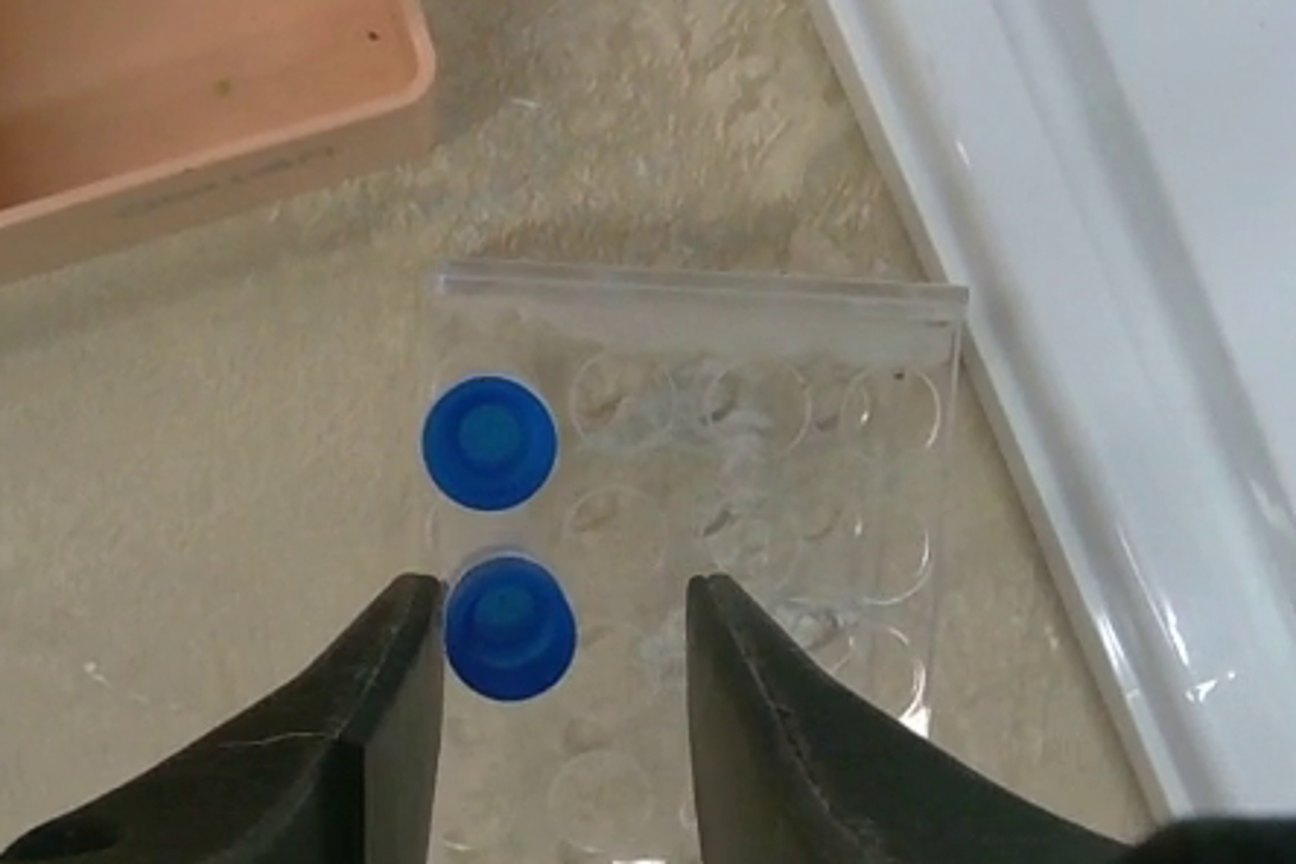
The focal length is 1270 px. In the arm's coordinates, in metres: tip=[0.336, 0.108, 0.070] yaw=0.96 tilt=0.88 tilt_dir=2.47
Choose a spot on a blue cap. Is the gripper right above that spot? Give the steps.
Blue cap: pixel (506, 614)
Going straight down, the gripper lands at: (564, 602)
Gap right in the image ≈ -0.007 m
Gap up in the image ≈ 0.003 m
Image right, in the arm's axes = (cos(yaw), sin(yaw)) = (cos(0.96), sin(0.96)) = (0.574, 0.819)
Image up, in the arm's axes = (-sin(yaw), cos(yaw)) = (-0.819, 0.574)
Move = gap right × image right + gap up × image up = -0.007 × (0.574, 0.819) + 0.003 × (-0.819, 0.574) = (-0.006, -0.004) m
New position = tip + move = (0.336, 0.108) + (-0.006, -0.004) = (0.330, 0.104) m
Length of the move = √((-0.006)² + (-0.004)²) = 0.007 m
Lined up (within 0.02 m)? 0.007 < 0.02, so yes
